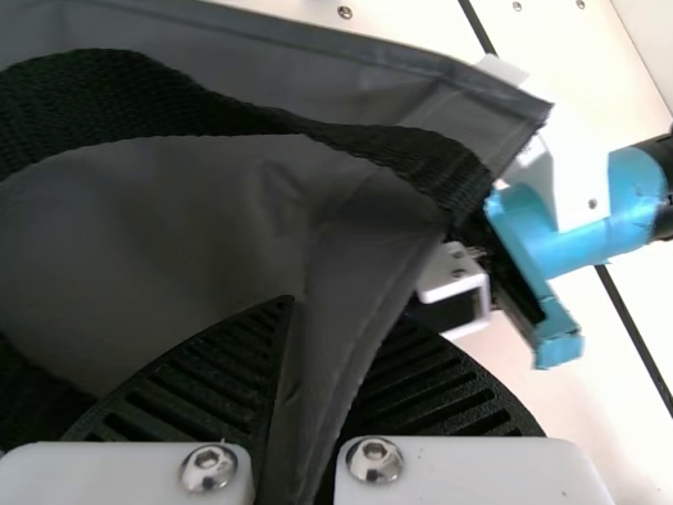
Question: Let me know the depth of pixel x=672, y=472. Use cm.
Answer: 46.2 centimeters

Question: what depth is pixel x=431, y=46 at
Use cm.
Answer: 50.7 centimeters

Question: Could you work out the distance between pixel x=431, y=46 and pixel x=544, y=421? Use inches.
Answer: 14.7 inches

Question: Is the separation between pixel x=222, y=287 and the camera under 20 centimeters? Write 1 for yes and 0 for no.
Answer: 0

